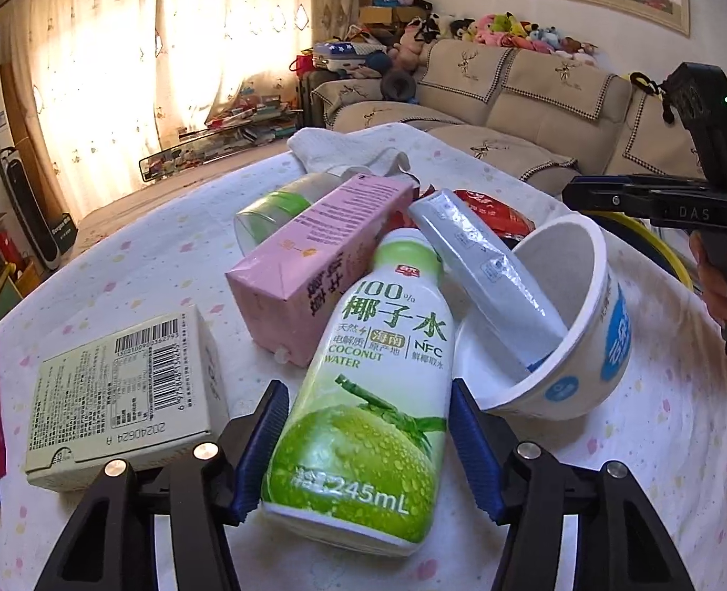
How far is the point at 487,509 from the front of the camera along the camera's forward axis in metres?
0.06

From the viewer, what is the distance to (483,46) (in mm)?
1461

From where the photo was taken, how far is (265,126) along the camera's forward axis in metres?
2.12

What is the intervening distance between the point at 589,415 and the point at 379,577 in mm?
129

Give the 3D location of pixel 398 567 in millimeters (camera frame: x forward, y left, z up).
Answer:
(90, -13, -102)

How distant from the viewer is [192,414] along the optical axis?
0.11 metres

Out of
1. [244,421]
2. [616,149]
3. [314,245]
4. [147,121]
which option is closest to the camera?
[244,421]

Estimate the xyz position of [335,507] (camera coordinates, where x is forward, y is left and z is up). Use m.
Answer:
(0.066, 0.007, -0.051)

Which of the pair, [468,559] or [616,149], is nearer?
[468,559]

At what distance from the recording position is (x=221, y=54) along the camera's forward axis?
5.914 ft

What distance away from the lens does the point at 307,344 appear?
15.0 centimetres

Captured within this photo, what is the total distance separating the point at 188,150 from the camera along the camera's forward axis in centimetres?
194.9

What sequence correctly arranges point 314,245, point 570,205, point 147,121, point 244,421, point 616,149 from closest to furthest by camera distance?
point 244,421, point 314,245, point 570,205, point 616,149, point 147,121

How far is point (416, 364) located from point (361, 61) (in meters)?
2.42

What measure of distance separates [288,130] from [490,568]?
8.460ft

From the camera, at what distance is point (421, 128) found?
4.586 ft

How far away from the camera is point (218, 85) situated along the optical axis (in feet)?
6.48

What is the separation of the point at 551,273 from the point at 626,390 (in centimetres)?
9.2

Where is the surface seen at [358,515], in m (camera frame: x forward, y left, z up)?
(0.065, 0.001, -0.053)

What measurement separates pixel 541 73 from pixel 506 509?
6.238ft

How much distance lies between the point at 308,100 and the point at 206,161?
884 millimetres

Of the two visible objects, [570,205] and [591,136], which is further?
[591,136]

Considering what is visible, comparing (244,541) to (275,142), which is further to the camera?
(275,142)
